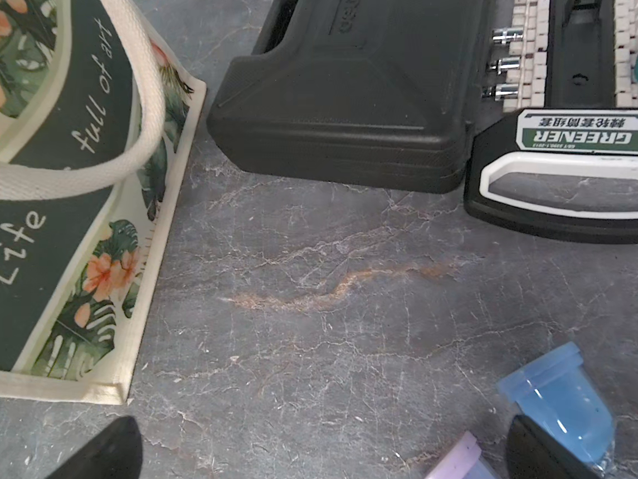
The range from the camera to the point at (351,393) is 0.238 m.
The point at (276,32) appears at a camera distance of 0.341 m.
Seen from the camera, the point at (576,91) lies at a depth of 0.250 m.
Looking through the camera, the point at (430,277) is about 0.249 m away.
